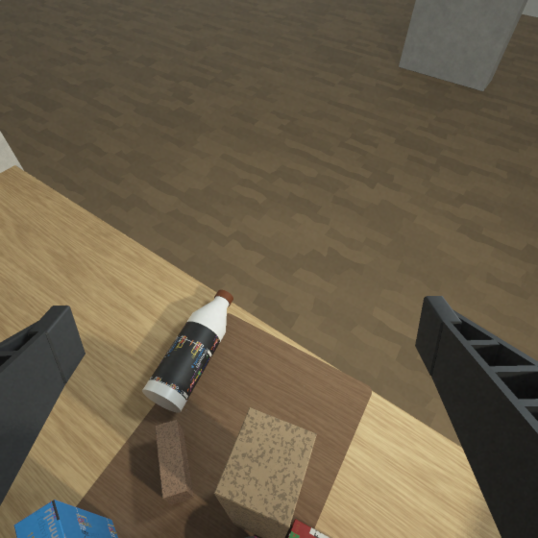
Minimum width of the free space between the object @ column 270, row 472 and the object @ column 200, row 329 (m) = 0.123
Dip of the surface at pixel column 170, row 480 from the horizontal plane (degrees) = 0
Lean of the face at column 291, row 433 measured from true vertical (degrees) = 90
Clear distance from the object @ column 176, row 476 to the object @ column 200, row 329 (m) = 0.020
